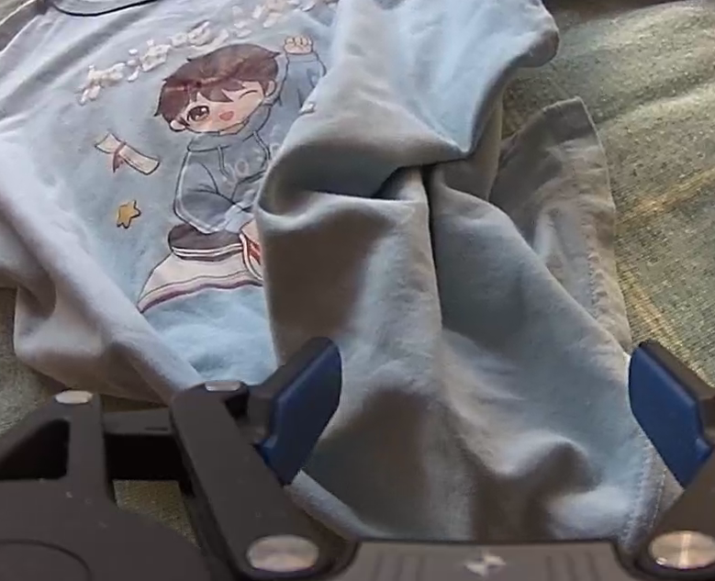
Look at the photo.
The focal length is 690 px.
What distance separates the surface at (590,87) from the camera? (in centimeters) Around 29.7 centimeters.
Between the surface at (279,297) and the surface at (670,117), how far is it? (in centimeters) Around 19.4 centimeters.
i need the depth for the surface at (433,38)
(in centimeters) Around 31.1 centimeters.
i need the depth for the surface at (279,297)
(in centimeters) Around 21.3 centimeters.
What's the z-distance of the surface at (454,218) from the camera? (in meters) Around 0.234 meters.
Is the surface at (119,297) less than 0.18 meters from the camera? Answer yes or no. No.
